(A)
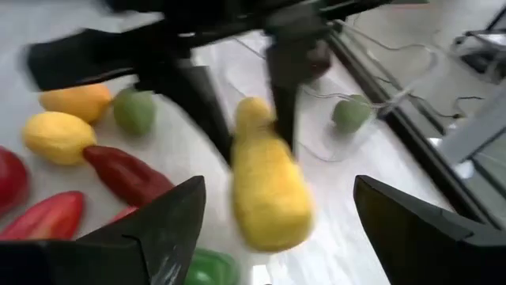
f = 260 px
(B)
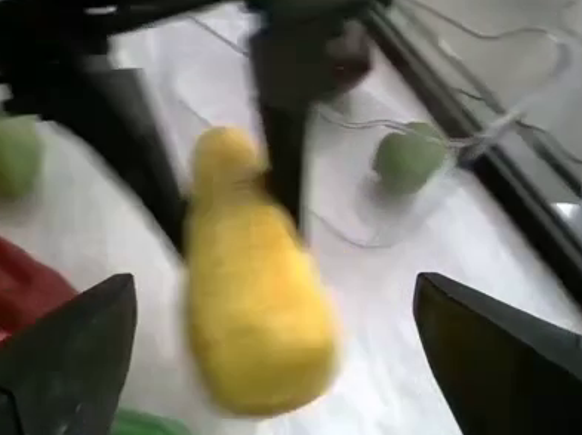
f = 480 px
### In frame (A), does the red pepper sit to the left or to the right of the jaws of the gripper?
left

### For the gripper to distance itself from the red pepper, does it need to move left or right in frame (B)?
right

